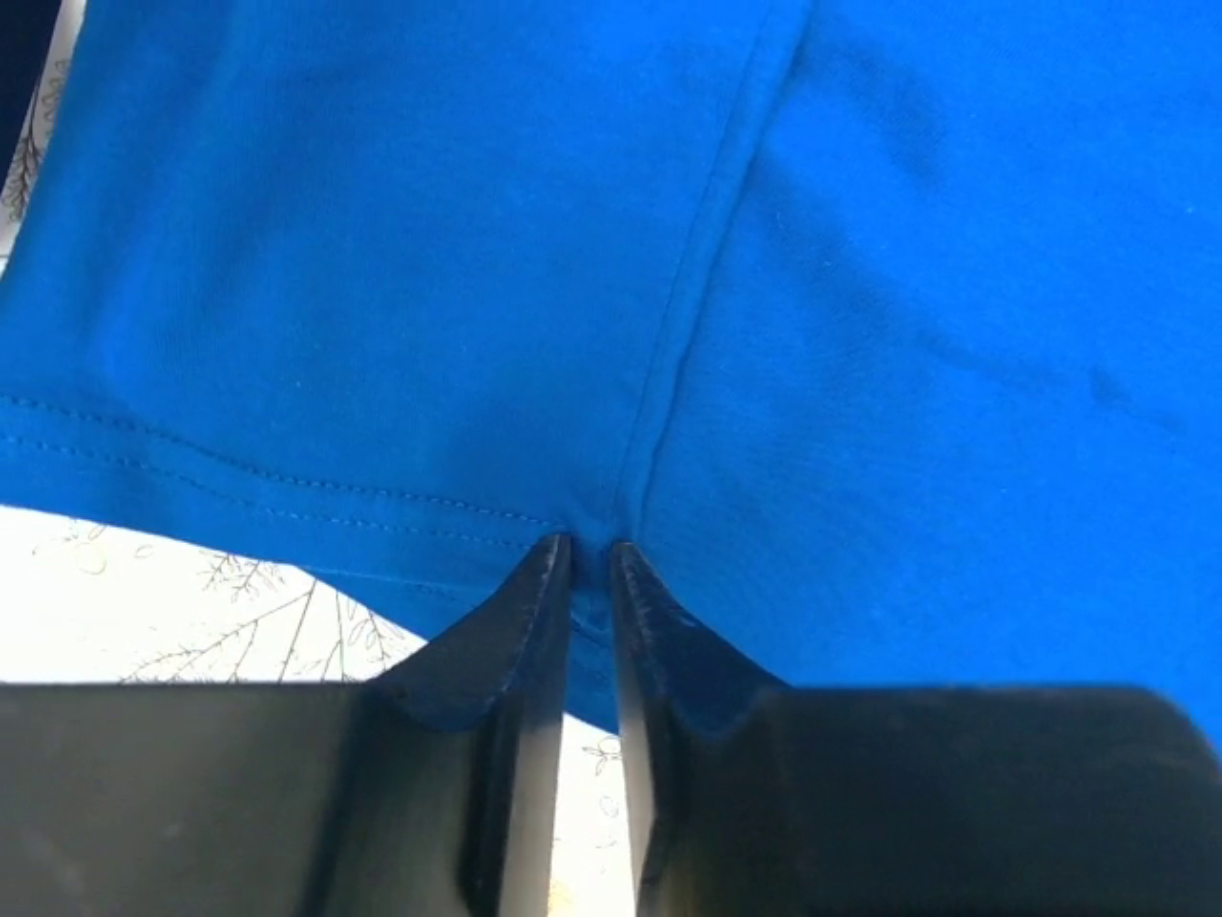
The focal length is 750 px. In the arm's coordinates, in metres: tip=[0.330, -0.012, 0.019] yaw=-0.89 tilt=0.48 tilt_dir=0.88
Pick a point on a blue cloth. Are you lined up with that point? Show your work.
Blue cloth: at (821, 304)
Where the gripper would land: (589, 556)
Gap right in the picture ≈ 0.039 m
Gap up in the picture ≈ 0.051 m
Picture right, in the arm's axes = (cos(yaw), sin(yaw)) = (cos(-0.89), sin(-0.89)) = (0.629, -0.777)
Picture up, in the arm's axes = (-sin(yaw), cos(yaw)) = (0.777, 0.629)
Move = gap right × picture right + gap up × picture up = 0.039 × (0.629, -0.777) + 0.051 × (0.777, 0.629) = (0.064, 0.002) m
Target = tip + move = (0.330, -0.012) + (0.064, 0.002) = (0.394, -0.010) m
Length of the move = √(0.064² + 0.002²) = 0.064 m
Lined up (within 0.02 m)? 0.064 ≥ 0.02, so no
